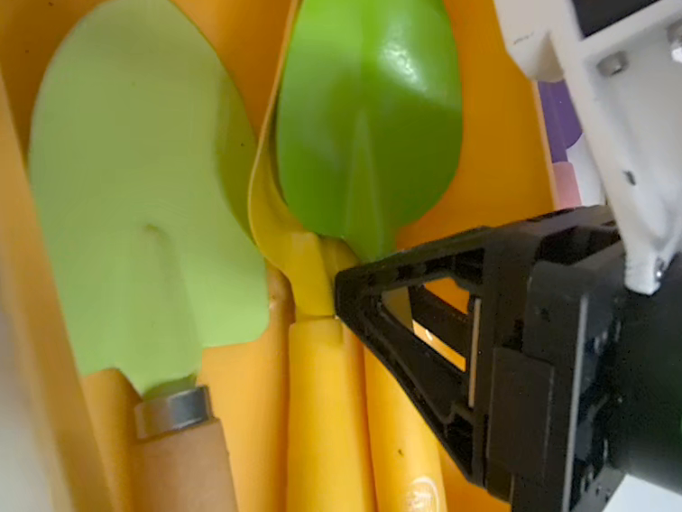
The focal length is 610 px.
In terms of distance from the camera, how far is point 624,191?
12.8 centimetres

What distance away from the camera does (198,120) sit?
0.601ft

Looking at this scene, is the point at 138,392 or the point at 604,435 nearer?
the point at 604,435

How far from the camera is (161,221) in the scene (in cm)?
17.6

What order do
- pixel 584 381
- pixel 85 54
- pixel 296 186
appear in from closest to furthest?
pixel 584 381 → pixel 85 54 → pixel 296 186

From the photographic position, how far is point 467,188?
0.22 meters

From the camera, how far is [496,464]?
0.14 meters

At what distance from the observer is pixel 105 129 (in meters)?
0.16

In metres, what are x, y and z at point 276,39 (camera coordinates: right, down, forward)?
(-0.021, -0.070, 0.209)

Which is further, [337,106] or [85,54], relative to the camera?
[337,106]

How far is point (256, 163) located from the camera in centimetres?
18.9

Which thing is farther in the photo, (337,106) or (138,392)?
(337,106)

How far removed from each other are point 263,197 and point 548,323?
3.89 inches

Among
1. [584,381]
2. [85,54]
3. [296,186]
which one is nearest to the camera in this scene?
[584,381]

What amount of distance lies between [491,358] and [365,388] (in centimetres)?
7.6

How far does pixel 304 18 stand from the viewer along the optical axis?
0.18 meters

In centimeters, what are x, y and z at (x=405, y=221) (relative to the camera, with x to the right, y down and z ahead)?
(2.4, -1.2, 21.2)

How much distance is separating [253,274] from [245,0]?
0.08m

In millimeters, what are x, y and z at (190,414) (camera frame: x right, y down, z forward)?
(-37, 37, 168)

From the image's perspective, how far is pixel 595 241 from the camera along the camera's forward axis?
15.0 centimetres

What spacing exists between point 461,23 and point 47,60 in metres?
0.13

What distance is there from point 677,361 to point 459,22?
134mm
